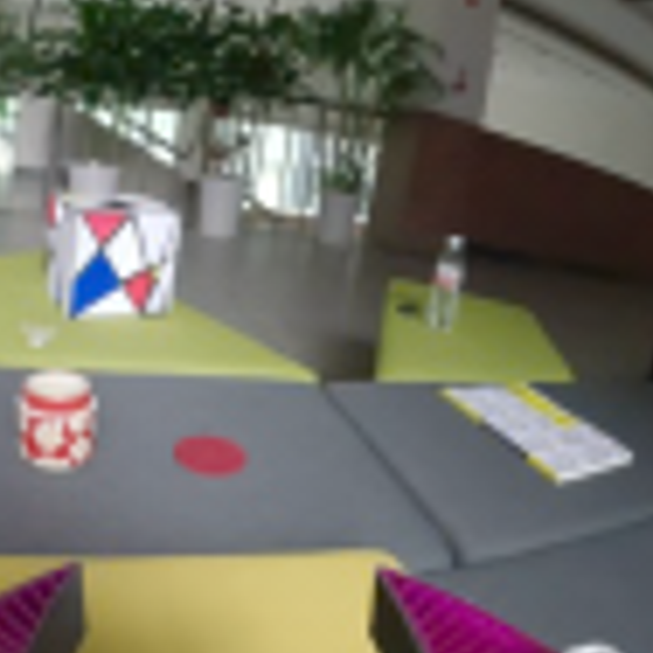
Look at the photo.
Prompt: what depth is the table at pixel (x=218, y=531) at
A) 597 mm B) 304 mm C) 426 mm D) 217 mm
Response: A

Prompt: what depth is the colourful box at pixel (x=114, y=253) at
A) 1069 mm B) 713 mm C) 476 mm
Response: A

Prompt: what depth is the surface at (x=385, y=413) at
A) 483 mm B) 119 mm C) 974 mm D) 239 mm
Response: C

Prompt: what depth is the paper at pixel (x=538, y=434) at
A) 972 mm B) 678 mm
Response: A

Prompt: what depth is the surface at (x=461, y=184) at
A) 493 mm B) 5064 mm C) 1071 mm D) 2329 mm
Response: B

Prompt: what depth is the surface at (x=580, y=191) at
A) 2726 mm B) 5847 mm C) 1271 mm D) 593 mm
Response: B

